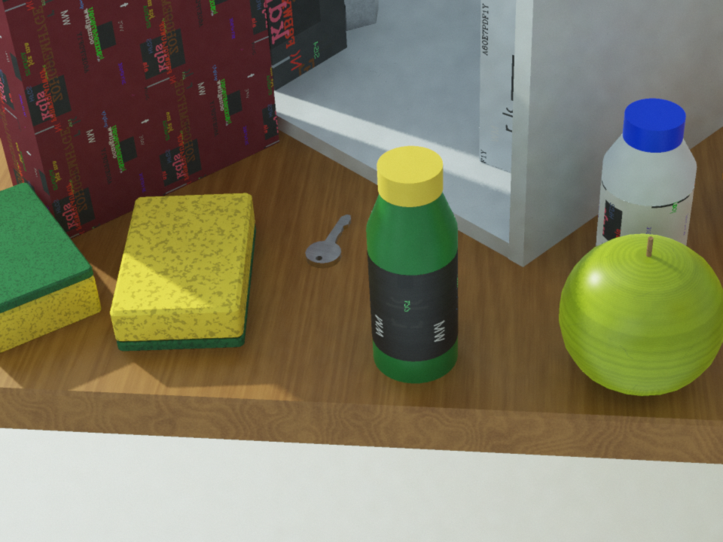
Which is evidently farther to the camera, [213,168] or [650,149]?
[213,168]

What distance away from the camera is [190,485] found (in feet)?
5.526

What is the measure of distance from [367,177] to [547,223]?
0.125 metres

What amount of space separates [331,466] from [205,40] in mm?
1026

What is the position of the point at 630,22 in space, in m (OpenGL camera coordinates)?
(0.141, 0.130, -0.686)

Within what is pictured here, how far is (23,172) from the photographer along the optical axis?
2.471 ft

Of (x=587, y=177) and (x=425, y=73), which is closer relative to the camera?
(x=587, y=177)

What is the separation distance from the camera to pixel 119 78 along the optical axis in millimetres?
724

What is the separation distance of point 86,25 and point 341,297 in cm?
19.8

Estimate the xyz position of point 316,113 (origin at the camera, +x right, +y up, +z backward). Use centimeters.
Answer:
(-2.8, 10.0, -83.1)

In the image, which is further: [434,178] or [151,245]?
[151,245]

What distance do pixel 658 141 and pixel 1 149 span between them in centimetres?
42.0

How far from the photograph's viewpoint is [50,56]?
69.0cm

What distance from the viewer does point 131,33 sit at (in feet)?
2.345

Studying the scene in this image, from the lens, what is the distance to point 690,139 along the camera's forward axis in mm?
793

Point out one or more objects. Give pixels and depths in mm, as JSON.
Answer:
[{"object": "bottle", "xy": [413, 268], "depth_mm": 605}]

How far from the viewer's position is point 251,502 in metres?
1.658

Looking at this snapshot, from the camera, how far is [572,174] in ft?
2.338
